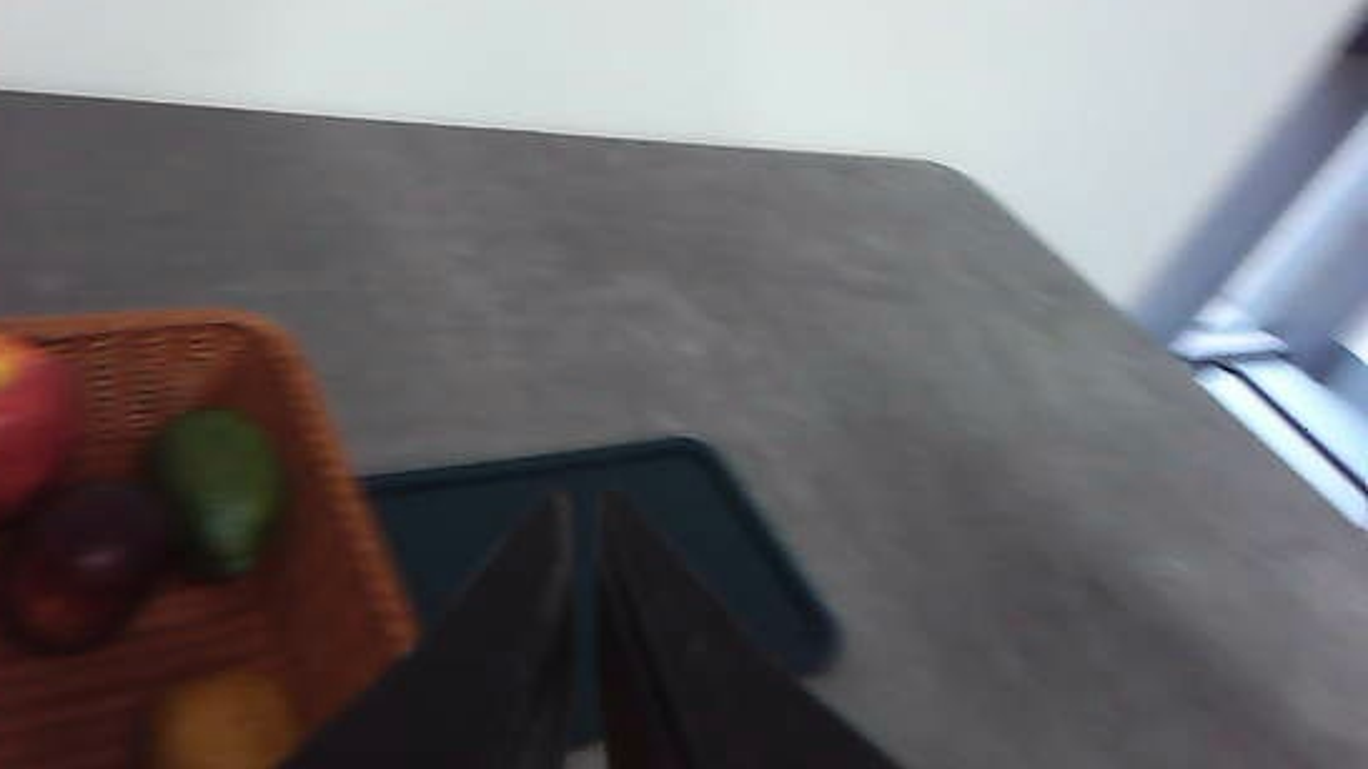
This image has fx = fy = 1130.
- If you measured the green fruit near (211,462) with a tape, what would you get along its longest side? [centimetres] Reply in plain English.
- close to 7.1 centimetres
